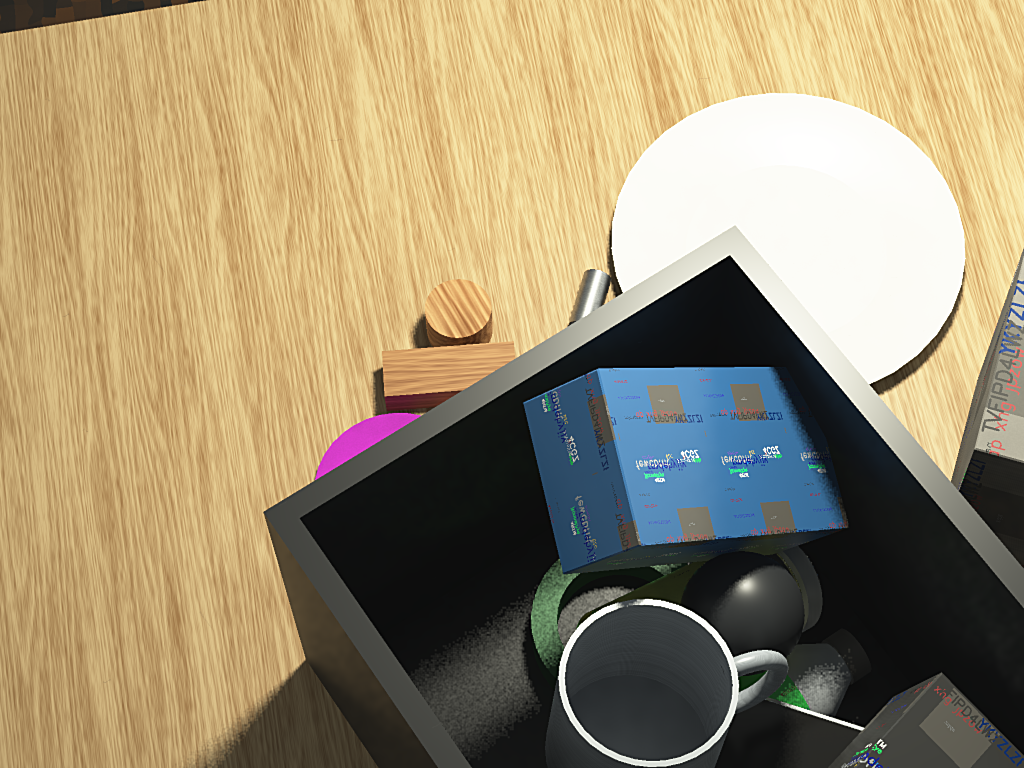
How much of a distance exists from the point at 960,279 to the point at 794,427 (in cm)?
26.9

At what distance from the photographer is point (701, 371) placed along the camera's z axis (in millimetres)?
1222

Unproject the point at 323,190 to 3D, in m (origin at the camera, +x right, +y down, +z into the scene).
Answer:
(-0.124, -0.128, 1.536)

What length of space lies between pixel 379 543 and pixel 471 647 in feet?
0.45

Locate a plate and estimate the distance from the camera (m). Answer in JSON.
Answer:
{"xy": [806, 216], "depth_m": 1.515}

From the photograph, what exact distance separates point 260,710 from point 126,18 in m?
0.51

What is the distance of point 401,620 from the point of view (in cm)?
139.3

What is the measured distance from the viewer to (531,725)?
1.36m

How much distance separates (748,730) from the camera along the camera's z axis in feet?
4.24

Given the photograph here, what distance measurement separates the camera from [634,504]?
3.789ft

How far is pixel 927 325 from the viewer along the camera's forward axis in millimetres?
1464

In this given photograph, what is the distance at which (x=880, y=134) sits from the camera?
1529mm

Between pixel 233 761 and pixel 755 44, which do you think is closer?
pixel 233 761

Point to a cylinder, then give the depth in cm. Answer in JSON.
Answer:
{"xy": [458, 314], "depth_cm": 145.9}

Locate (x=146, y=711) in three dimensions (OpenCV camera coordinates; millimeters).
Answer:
(-216, 194, 1376)

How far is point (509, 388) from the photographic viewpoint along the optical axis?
4.006 ft

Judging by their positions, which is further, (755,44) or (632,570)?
(755,44)

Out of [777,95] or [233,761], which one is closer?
[233,761]

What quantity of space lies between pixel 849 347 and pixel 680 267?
9.75 inches
